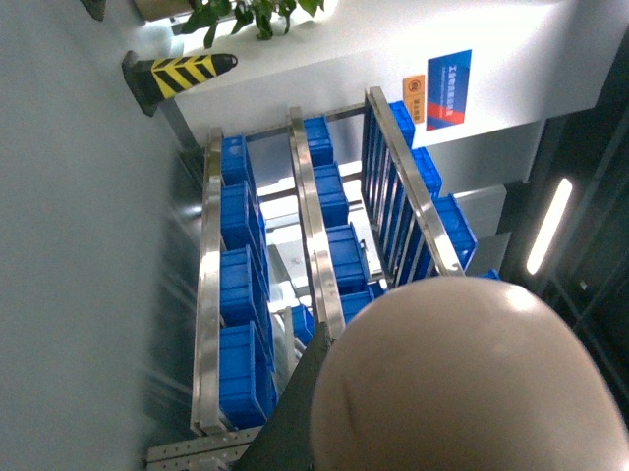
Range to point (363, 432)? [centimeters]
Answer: I'd estimate 7.6 centimeters.
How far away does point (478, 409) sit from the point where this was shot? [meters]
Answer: 0.070 meters.
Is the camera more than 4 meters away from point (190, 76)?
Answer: no
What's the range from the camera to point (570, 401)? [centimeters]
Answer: Approximately 7.0 centimeters.
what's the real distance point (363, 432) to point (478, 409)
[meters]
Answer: I get 0.022 meters.
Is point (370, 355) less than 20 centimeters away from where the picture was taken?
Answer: yes
